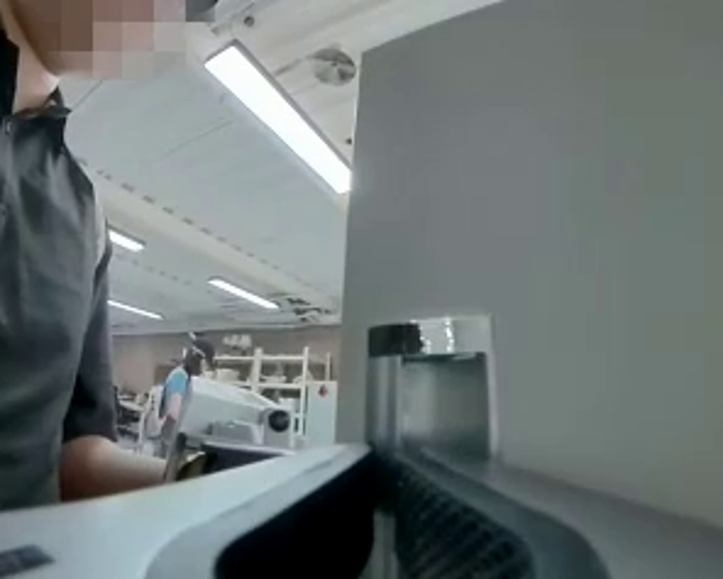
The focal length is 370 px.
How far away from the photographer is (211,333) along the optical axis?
18.640 ft

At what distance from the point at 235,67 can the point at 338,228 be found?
2.306 meters

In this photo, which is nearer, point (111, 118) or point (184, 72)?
point (184, 72)

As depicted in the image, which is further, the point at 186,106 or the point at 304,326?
the point at 304,326

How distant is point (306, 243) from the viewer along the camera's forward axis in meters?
4.104

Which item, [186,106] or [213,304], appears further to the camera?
[213,304]

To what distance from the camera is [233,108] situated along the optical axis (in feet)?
7.165

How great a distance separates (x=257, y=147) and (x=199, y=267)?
259.1cm

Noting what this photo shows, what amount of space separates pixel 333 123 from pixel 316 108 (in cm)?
16.0

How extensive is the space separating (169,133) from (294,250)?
6.795 feet

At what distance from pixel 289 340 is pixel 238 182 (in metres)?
3.108

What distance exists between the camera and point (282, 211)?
3438 millimetres

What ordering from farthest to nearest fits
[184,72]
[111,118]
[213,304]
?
[213,304] → [111,118] → [184,72]

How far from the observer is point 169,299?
5.339 meters

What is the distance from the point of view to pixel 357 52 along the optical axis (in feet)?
5.728

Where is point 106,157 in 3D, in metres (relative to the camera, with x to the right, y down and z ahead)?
(-2.123, -1.053, 2.668)

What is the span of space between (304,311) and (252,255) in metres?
1.428

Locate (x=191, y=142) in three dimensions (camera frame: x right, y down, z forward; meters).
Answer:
(-1.267, -1.062, 2.520)

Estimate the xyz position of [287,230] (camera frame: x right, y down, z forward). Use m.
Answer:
(-0.790, -0.612, 3.852)

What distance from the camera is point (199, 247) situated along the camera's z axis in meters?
4.113

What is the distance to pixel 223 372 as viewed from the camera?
5.467 metres

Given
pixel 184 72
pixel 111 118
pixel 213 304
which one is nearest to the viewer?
pixel 184 72

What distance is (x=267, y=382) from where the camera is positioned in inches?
212.09
